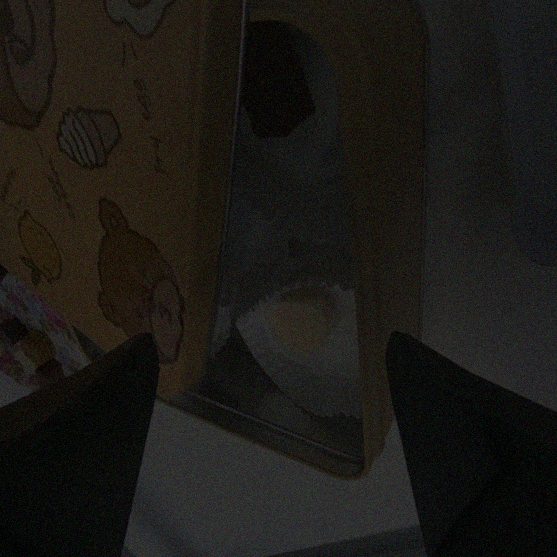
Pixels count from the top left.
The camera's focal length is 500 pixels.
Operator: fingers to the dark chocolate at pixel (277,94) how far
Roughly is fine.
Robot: 8 cm.
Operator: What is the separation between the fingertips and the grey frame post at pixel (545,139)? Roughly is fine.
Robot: 10 cm.
